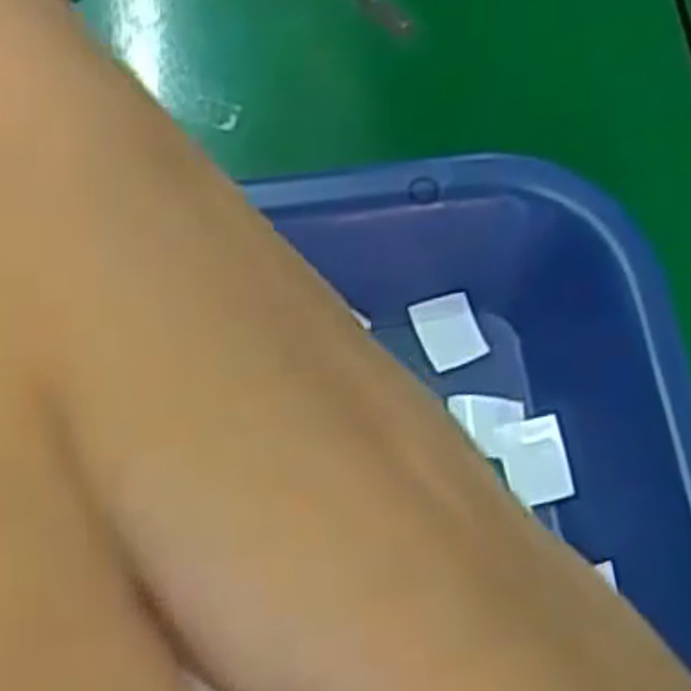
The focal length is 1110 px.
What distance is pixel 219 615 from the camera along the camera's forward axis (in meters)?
0.090

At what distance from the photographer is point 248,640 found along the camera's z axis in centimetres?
9.0

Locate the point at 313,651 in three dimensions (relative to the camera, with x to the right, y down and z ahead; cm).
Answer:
(-0.2, 2.4, 8.9)

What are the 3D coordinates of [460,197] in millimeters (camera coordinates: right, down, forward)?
(29, -37, 269)

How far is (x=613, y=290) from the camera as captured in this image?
0.916 feet

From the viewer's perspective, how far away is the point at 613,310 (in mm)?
283

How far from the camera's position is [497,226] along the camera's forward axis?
27.4 cm

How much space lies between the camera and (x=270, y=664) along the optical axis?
0.090 meters

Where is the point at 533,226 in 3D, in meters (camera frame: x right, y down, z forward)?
(0.047, -0.030, 0.272)

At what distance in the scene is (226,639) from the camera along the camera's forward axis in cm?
9.0

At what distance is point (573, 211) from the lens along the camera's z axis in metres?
0.265

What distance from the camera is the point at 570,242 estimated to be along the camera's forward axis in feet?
0.896
